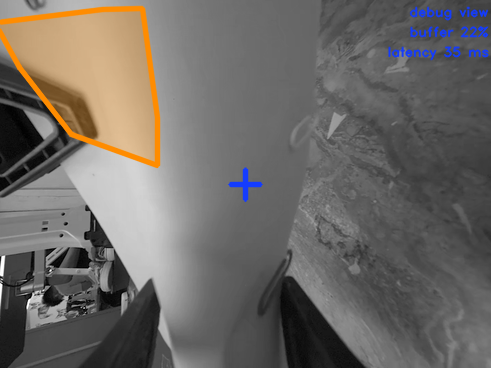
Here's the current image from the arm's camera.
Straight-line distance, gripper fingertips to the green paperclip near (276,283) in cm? 2.3
